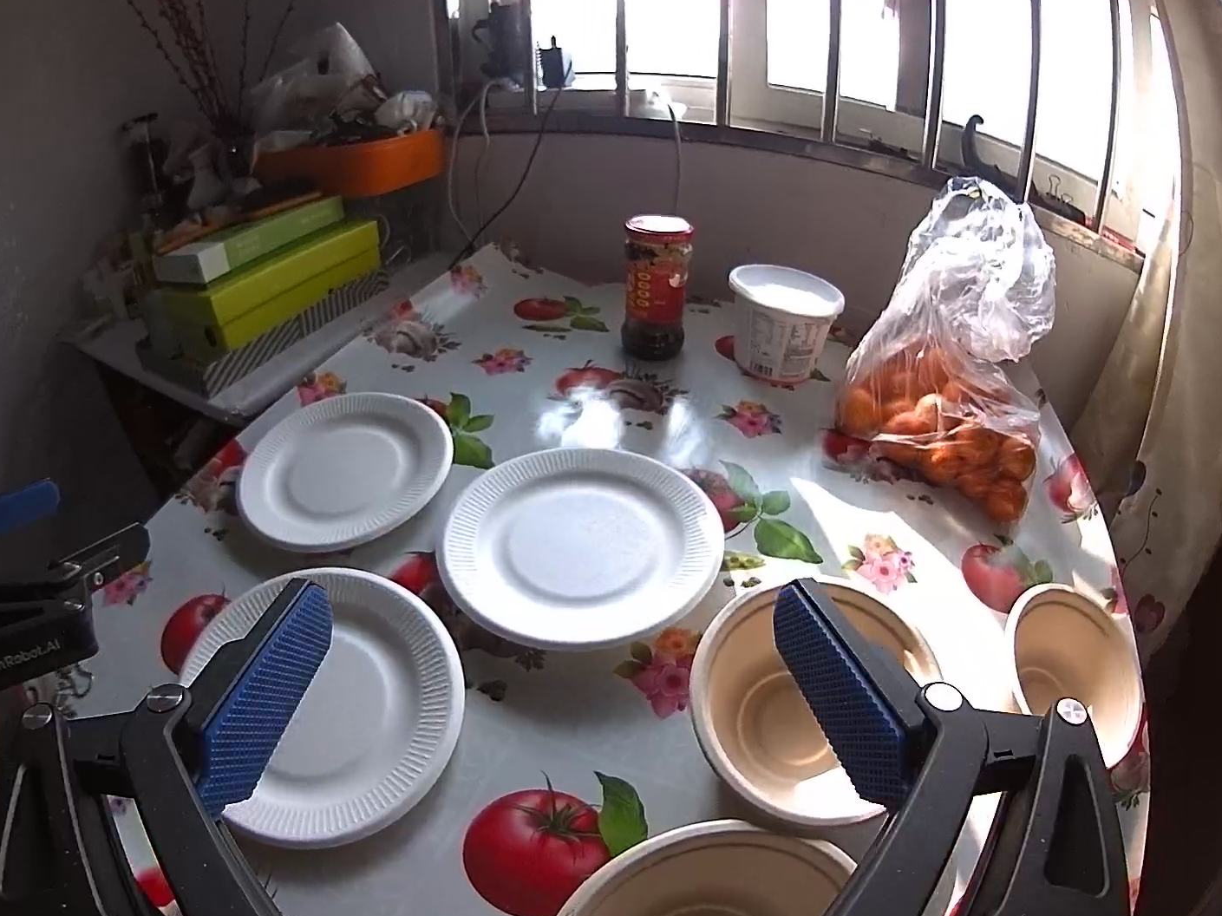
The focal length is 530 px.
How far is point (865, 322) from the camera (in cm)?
59.7
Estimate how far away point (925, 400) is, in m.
0.370
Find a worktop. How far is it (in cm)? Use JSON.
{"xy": [577, 716], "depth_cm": 24.5}
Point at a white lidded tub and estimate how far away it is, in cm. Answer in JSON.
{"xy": [785, 322], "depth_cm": 44.8}
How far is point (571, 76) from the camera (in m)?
0.672
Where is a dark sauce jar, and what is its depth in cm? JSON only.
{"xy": [659, 287], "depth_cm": 48.6}
